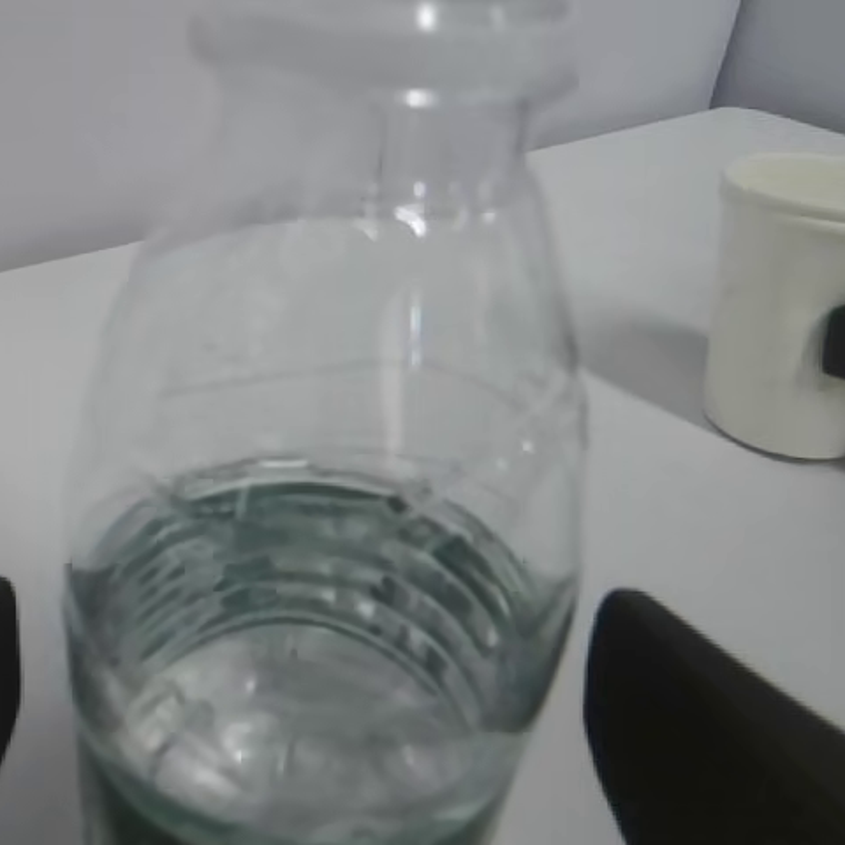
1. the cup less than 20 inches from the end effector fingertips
yes
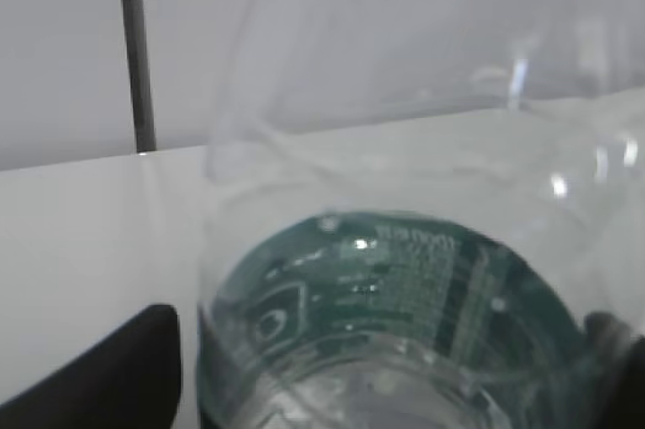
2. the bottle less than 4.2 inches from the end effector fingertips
no
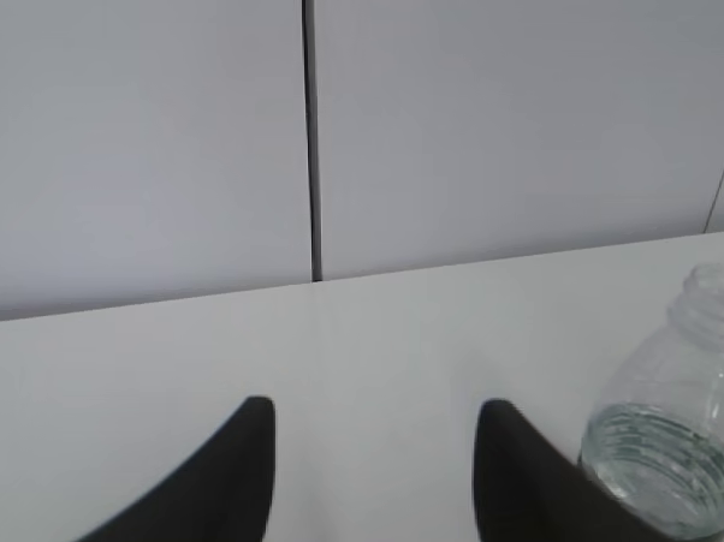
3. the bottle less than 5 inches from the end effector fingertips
no
